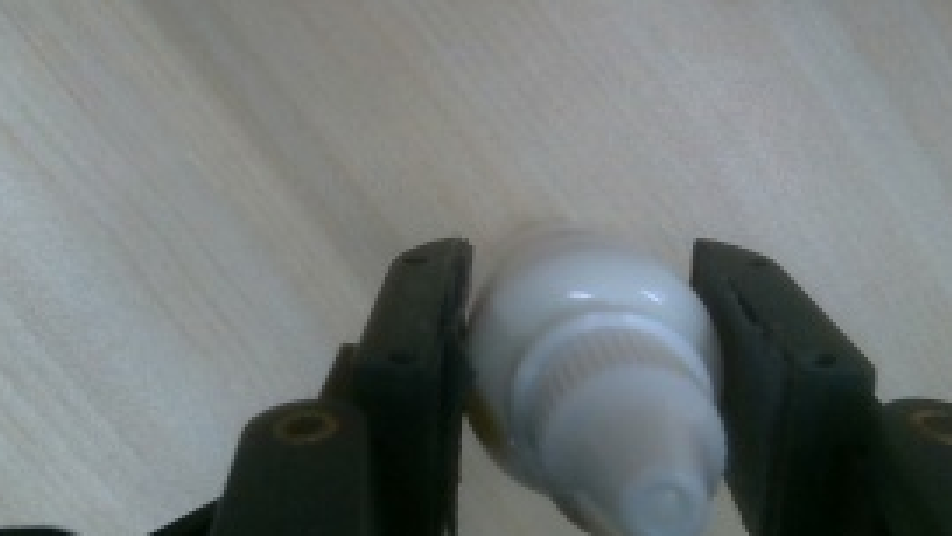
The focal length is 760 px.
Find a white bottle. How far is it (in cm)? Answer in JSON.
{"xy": [596, 394], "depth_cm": 7.4}
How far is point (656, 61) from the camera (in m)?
0.134
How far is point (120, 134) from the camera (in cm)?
13.3
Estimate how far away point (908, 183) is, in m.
0.138
